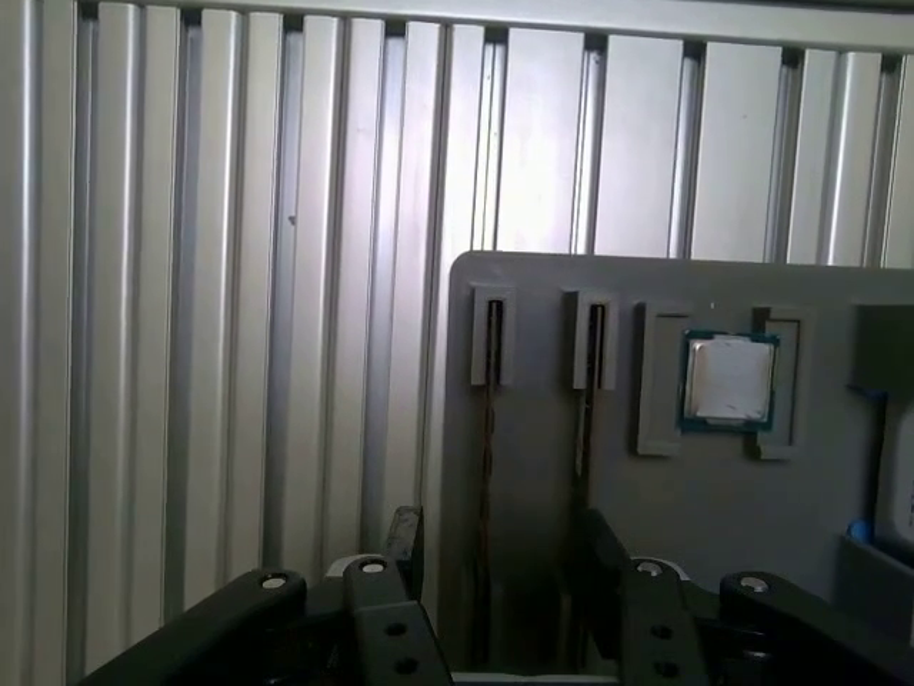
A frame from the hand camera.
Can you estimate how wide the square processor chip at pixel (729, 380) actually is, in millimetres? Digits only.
35
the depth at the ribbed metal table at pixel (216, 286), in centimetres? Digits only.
22.3
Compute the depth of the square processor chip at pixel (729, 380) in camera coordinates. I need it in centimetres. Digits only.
20.8
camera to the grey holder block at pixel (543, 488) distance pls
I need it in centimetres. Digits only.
22.2
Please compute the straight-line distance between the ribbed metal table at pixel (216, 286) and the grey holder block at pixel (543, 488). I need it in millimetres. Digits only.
152
